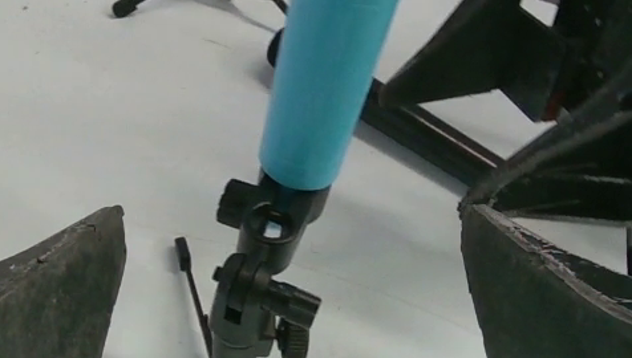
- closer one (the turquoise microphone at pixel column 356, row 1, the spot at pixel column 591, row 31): the turquoise microphone at pixel column 356, row 1
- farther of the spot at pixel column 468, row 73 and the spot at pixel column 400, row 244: the spot at pixel column 400, row 244
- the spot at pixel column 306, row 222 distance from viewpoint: 21 centimeters
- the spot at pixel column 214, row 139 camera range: 46 centimeters
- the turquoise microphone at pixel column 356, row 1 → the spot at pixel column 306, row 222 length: 9 centimeters
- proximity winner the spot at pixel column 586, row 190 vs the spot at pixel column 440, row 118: the spot at pixel column 586, row 190
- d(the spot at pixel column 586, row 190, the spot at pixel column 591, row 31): 9 centimeters
